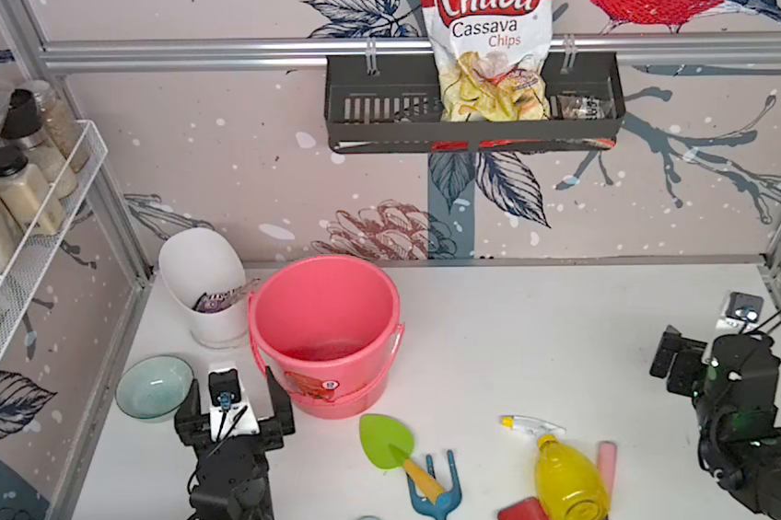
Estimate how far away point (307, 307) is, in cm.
97.1
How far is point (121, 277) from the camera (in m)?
1.25
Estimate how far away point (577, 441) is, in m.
0.98
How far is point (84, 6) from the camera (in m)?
0.91
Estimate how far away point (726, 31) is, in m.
0.97
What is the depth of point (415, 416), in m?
1.03
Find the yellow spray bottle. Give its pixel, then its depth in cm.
(573, 495), 85.1 cm
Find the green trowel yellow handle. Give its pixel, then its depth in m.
(388, 443), 1.000 m
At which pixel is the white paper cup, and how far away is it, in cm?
(203, 270), 105.0 cm
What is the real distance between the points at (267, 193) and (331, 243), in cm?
14.8
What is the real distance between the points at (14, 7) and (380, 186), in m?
0.57
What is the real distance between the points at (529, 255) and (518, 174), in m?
0.17
